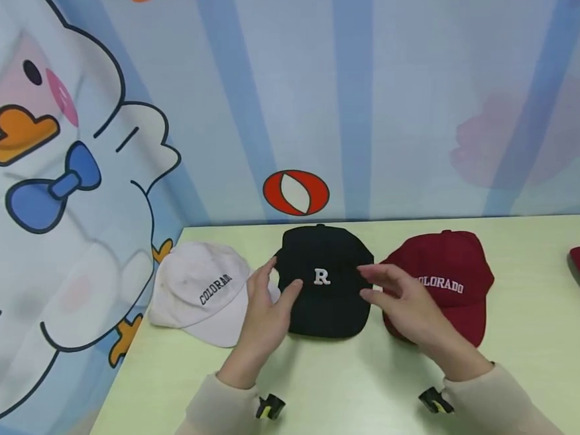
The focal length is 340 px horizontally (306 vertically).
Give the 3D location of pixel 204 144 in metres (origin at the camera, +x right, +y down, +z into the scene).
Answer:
(-0.163, -0.153, 0.662)

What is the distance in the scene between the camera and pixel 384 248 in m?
0.77

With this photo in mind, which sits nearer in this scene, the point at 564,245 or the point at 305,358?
the point at 305,358

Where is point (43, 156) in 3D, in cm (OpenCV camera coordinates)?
(-29.5, -8.0, 42.2)

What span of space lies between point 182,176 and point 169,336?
348 mm

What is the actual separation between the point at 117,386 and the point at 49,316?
188mm

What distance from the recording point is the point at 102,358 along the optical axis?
53.6 centimetres

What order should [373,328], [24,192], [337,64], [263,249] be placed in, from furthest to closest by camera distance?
[263,249], [373,328], [337,64], [24,192]

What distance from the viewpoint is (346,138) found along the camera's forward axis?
0.61 m

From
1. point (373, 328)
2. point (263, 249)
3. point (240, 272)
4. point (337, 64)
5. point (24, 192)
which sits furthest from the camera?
point (263, 249)

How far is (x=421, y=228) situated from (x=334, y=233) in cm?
25.1

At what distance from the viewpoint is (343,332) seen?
0.57m

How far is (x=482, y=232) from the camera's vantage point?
0.67m

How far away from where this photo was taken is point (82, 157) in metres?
0.48

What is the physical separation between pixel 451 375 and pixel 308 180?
1.486 feet

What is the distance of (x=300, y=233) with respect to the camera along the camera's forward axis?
644mm

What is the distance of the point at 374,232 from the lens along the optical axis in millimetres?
828

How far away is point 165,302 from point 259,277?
8.93 inches

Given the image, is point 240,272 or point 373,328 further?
point 240,272

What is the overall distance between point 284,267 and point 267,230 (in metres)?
0.17

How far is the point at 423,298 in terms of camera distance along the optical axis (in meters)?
0.41

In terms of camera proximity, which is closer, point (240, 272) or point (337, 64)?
point (337, 64)

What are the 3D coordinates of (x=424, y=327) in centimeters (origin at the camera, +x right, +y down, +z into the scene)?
(15.0, 13.5, 37.4)
